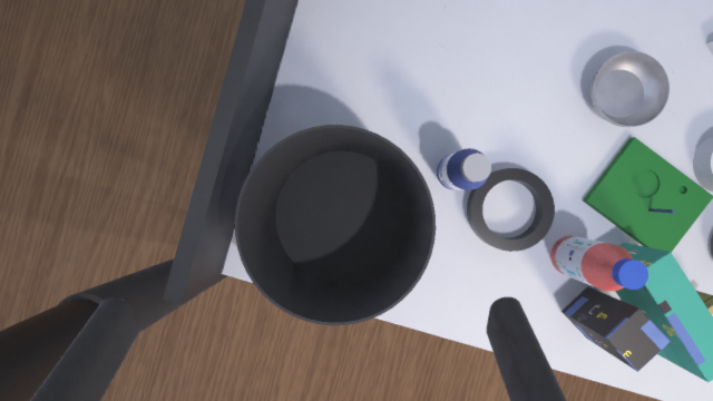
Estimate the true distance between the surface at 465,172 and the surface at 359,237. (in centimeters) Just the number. 18
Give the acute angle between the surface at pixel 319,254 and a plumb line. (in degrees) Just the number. 90
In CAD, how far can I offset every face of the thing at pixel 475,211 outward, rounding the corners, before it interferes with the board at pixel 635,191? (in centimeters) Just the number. 5
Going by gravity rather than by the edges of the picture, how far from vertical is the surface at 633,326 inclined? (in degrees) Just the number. 90
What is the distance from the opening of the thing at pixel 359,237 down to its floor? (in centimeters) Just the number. 15
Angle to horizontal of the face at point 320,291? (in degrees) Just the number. 84
